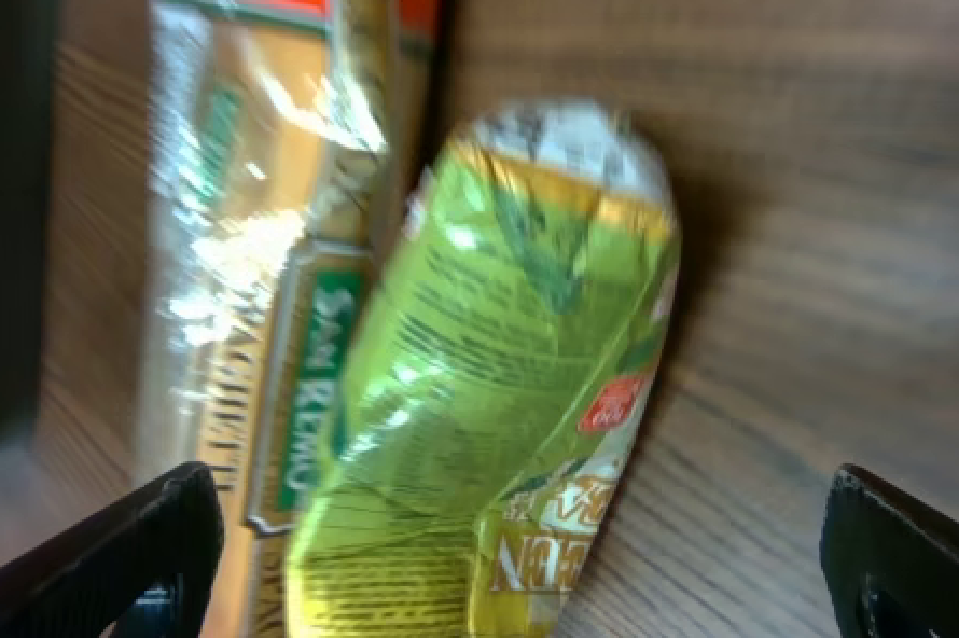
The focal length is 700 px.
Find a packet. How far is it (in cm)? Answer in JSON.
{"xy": [503, 363], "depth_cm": 12.1}
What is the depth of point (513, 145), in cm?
11.0
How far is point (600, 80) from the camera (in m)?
0.165
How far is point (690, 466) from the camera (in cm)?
15.4
